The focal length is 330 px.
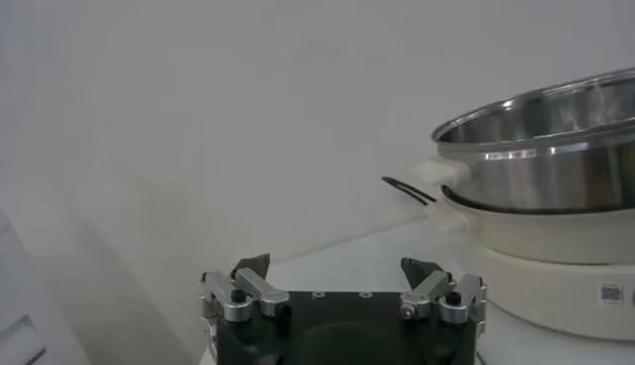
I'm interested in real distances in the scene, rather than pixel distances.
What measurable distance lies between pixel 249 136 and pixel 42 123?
0.410 metres

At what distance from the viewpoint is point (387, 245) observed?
0.655 meters

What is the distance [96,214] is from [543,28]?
0.980 m

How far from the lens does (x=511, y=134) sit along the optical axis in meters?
0.502

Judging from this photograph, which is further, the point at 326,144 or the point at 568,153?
the point at 326,144

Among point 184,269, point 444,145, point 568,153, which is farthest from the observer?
point 184,269

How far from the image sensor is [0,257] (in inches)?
21.41

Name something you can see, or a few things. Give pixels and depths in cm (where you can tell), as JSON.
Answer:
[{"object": "black cord", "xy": [407, 191]}, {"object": "steamer", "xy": [541, 149], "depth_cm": 27.6}]

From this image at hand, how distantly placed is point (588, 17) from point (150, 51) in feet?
2.790

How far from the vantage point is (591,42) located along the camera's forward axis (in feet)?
2.101

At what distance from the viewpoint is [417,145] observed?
2.221ft

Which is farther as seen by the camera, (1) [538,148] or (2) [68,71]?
(2) [68,71]

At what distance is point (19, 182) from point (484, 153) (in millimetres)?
850

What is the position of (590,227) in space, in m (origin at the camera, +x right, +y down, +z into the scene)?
(0.232, 0.034, 0.276)

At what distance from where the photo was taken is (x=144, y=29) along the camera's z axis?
0.617 m

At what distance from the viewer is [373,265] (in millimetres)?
598

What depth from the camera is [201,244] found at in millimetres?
711

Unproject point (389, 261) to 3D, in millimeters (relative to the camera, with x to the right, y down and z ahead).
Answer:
(130, 133, 593)
